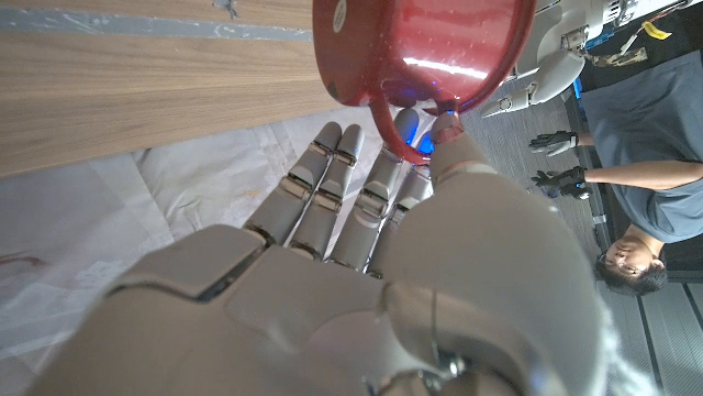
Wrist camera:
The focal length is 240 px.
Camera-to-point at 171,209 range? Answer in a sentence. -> Its depth is about 381 millimetres.
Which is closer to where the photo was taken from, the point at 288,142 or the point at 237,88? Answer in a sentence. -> That would be the point at 237,88.
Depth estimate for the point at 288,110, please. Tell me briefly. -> Close to 492 millimetres.
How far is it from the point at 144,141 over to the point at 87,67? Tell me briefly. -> approx 185 millimetres
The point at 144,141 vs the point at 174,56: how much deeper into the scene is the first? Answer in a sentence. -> I'd say 130 millimetres.
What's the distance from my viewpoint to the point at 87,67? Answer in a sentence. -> I'd estimate 189 millimetres.
